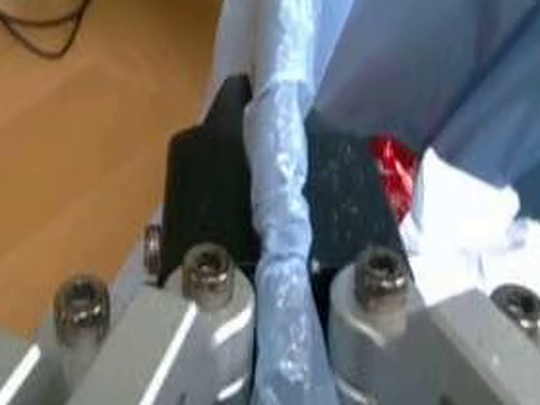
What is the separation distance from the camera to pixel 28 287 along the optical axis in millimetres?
833

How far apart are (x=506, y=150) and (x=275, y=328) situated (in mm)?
182

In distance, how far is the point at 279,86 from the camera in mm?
112

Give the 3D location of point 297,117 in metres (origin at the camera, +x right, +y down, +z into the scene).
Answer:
(0.005, -0.011, 0.111)

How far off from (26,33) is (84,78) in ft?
0.337

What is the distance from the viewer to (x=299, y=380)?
95 mm

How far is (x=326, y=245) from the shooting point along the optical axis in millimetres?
106

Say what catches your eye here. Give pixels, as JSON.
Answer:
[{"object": "red wrapper", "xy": [390, 163]}]

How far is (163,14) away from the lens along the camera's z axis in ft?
3.539

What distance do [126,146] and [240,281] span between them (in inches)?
35.48

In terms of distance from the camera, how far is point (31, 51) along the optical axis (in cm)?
92.7

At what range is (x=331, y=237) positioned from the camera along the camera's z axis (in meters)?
0.106

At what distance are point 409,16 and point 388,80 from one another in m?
0.025

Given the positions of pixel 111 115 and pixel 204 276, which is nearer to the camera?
pixel 204 276

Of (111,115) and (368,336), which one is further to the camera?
(111,115)

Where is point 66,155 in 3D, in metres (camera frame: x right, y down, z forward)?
(-0.304, -0.051, 0.913)

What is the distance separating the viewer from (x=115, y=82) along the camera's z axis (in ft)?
3.248

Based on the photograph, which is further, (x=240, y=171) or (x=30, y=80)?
(x=30, y=80)
